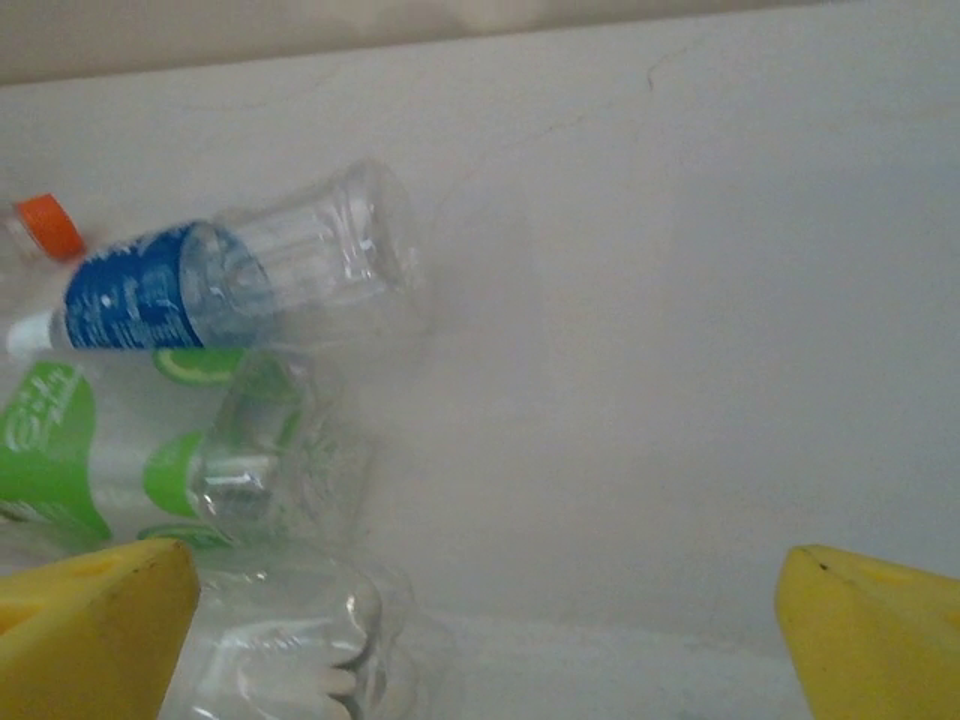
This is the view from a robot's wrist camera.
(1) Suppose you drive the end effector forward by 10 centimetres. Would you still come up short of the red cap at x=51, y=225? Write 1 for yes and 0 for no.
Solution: 1
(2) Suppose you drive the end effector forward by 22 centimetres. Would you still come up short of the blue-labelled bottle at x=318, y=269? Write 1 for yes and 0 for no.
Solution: 0
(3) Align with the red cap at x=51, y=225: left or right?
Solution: Left
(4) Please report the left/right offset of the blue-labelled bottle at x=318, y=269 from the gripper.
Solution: Left: 5.4 centimetres
